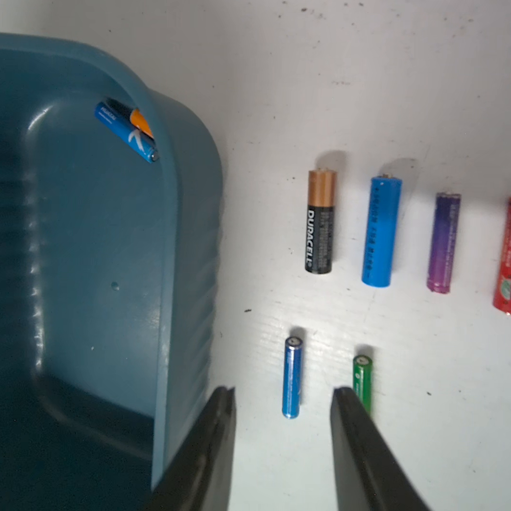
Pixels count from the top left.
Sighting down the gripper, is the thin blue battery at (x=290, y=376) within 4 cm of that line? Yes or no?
No.
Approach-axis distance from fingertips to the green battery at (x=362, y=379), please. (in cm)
About 5.5 cm.
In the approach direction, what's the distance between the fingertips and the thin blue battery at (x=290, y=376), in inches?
Still 2.5 in.
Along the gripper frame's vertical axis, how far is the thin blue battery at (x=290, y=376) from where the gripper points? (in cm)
Shift 6.4 cm down.
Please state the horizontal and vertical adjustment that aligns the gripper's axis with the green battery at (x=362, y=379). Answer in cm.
Move the gripper 4.5 cm to the right and 5.6 cm down.
